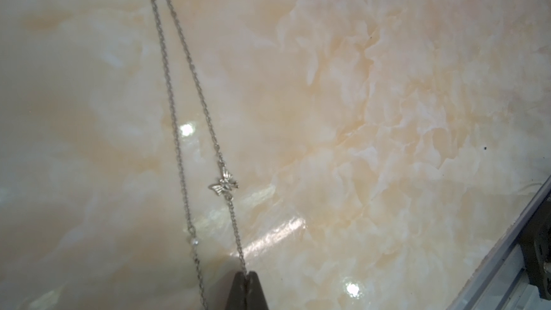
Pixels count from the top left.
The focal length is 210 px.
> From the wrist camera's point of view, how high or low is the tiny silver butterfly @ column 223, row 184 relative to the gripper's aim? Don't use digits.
up: thirty-six millimetres
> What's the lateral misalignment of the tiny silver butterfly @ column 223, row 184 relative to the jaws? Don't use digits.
left: eleven millimetres
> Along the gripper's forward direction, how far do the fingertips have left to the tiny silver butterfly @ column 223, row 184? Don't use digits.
twenty-two millimetres
